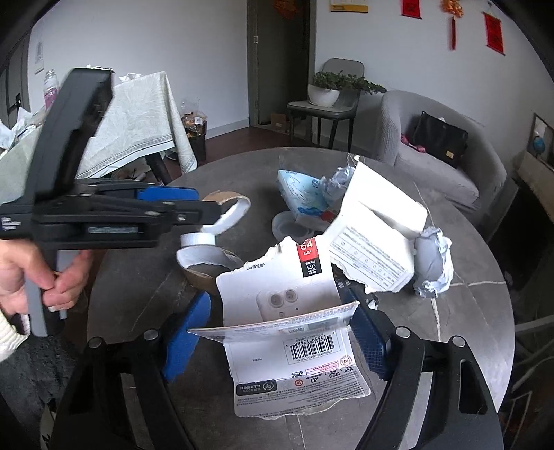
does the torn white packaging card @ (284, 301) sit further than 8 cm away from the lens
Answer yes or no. yes
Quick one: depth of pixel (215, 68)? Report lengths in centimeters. 157.7 cm
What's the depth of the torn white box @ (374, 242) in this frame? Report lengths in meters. 0.126 m
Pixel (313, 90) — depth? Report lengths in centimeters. 117.4 cm
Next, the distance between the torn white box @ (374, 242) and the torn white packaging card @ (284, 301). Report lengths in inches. 2.7 in
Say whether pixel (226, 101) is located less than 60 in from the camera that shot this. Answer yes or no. no
